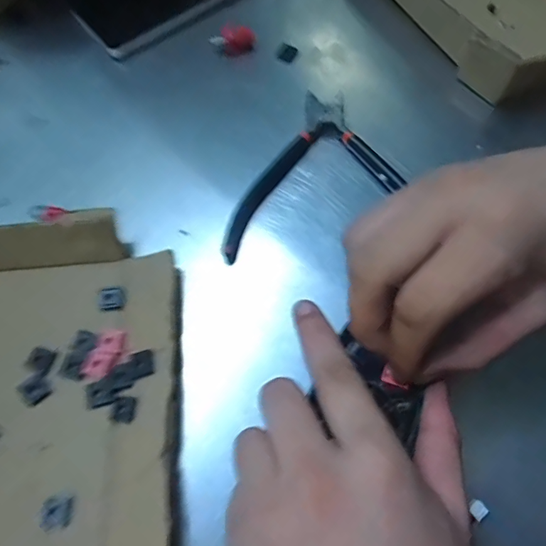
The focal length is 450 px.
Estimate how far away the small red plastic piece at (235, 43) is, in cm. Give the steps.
Edges: (209, 41), (255, 39)
Actual size ≈ 3.7 cm
Size in the image = sqrt((255 - 209)^2 + (41 - 39)^2) = 46 px
Depth = focal length * actual size / size in the image = 450 * 3.7 / 46 = 36.2 cm
